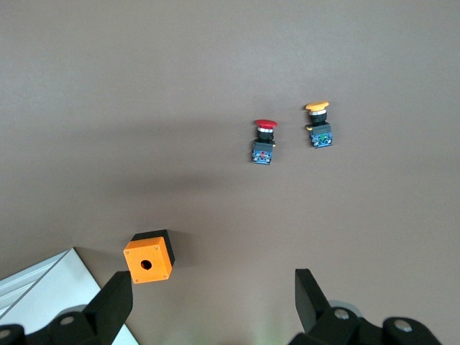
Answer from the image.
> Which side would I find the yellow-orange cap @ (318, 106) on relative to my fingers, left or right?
right
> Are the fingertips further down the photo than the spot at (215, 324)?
no
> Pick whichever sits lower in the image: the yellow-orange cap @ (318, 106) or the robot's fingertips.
the robot's fingertips
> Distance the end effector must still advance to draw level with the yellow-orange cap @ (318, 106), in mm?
327
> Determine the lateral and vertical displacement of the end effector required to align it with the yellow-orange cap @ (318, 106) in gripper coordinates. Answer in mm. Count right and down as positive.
[163, -138]
